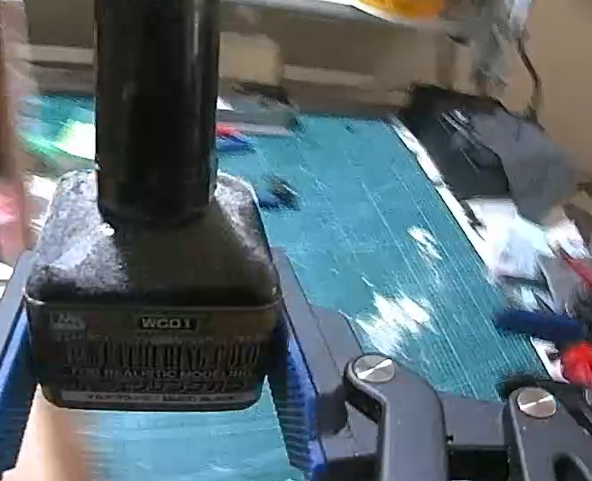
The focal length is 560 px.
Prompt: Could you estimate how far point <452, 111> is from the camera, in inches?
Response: Approx. 24.0 in.

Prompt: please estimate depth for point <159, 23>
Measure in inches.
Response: Approx. 3.1 in.

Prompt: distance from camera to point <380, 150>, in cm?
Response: Approx. 59.2 cm.

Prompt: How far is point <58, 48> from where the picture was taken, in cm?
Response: Approx. 52.2 cm.

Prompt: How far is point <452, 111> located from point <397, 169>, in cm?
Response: Approx. 10.7 cm.

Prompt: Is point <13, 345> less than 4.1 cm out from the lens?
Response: No.

